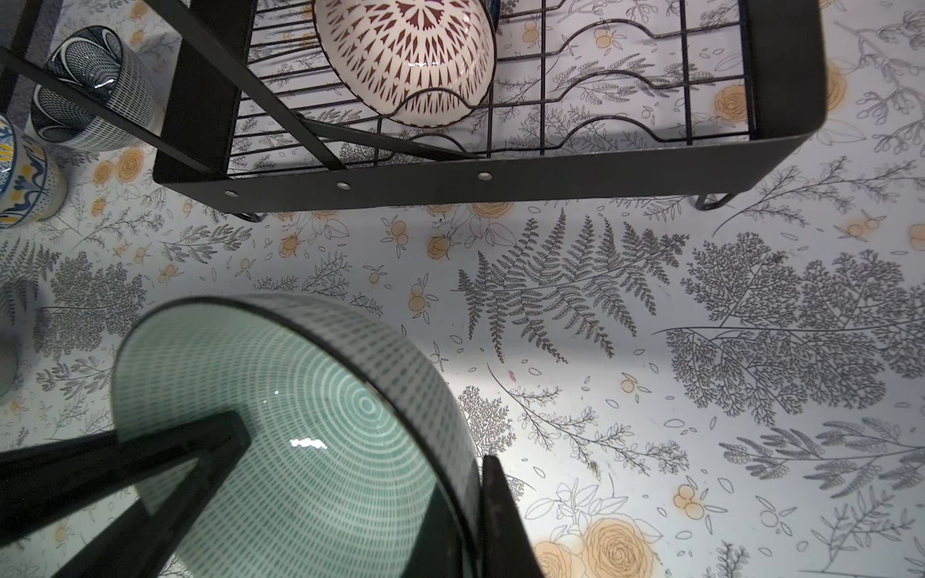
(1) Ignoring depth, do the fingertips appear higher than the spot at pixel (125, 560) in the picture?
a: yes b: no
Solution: a
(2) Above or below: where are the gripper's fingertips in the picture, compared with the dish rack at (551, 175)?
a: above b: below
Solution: b
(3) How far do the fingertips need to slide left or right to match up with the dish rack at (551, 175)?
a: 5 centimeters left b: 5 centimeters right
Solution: b
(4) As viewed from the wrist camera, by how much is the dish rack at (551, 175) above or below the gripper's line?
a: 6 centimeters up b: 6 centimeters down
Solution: a
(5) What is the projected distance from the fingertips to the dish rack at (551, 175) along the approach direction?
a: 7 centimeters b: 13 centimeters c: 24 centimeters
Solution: b
